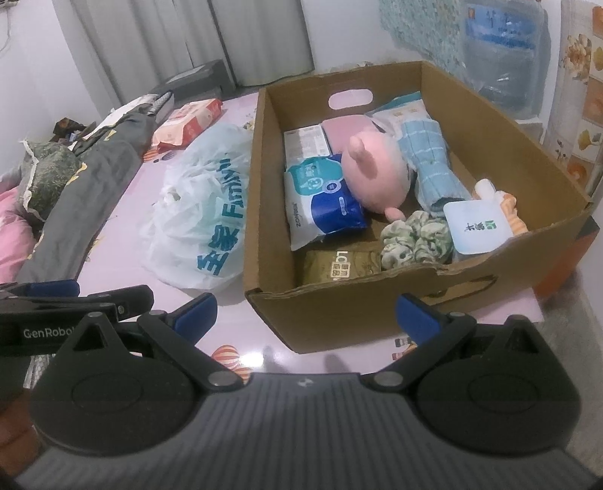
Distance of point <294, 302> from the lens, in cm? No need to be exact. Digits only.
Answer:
16
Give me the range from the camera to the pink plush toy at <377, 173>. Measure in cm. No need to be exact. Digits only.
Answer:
28
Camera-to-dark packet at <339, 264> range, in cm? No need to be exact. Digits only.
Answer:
27
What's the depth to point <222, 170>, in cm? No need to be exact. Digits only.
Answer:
30
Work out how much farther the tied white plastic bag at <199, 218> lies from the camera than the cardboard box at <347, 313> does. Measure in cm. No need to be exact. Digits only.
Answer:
9
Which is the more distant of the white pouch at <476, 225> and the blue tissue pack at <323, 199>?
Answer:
blue tissue pack
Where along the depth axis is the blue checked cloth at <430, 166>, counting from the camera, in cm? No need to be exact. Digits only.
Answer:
31
